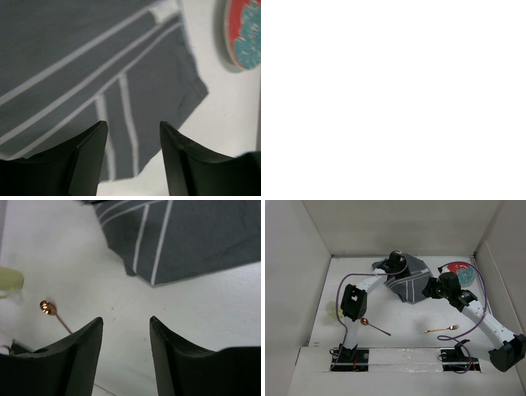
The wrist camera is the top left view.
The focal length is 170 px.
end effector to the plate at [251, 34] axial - 12.1 in
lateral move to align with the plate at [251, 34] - 11.1 in to the right
